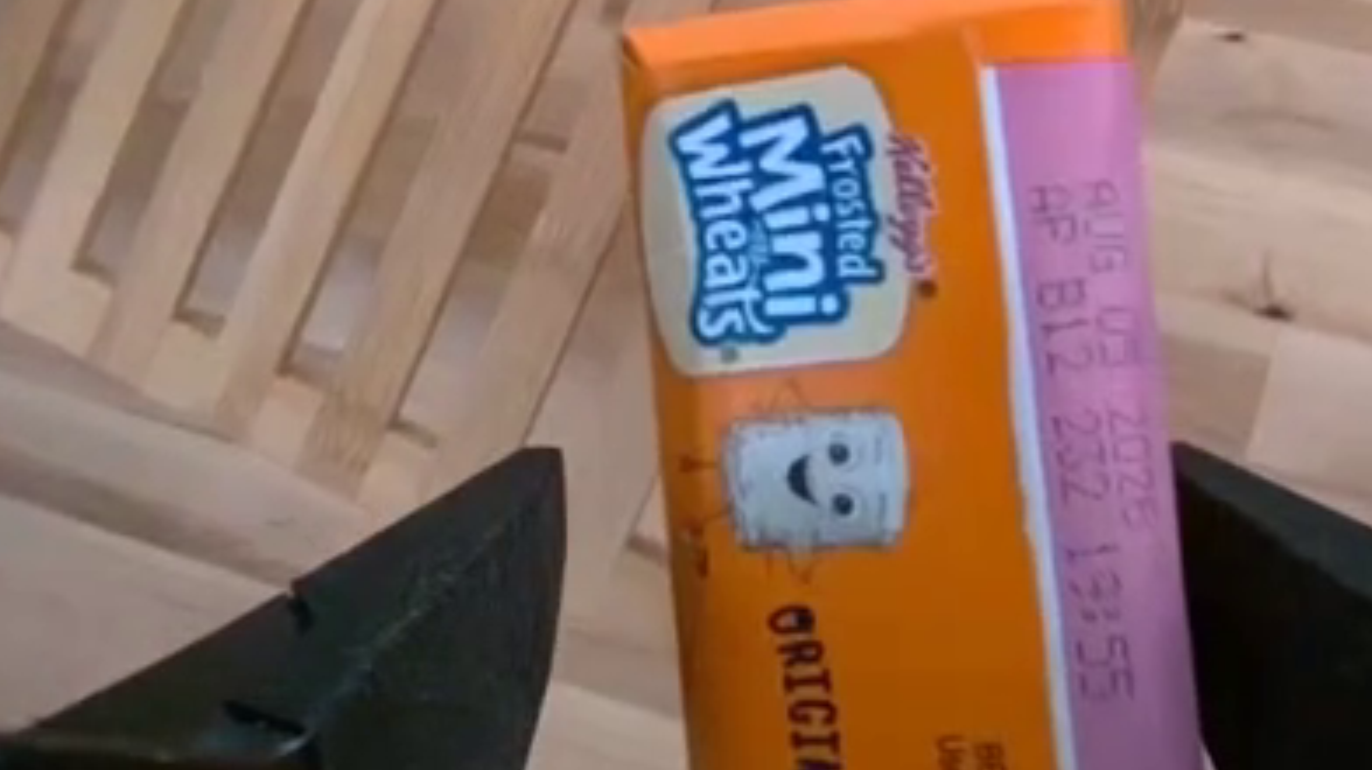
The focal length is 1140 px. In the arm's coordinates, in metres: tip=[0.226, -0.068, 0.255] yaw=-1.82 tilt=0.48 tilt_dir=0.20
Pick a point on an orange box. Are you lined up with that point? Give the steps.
Orange box: pixel (911, 435)
Going straight down, the gripper lands at: (868, 487)
Gap right in the picture ≈ 0.007 m
Gap up in the picture ≈ 0.006 m
Picture right, in the arm's axes = (cos(yaw), sin(yaw)) = (cos(-1.82), sin(-1.82)) = (-0.247, -0.969)
Picture up, in the arm's axes = (-sin(yaw), cos(yaw)) = (0.969, -0.247)
Move = gap right × picture right + gap up × picture up = 0.007 × (-0.247, -0.969) + 0.006 × (0.969, -0.247) = (0.004, -0.008) m
Target = tip + move = (0.226, -0.068) + (0.004, -0.008) = (0.230, -0.076) m
Distance to move = √(0.004² + (-0.008)²) = 0.009 m
Lined up (within 0.02 m)? 0.009 < 0.02, so yes
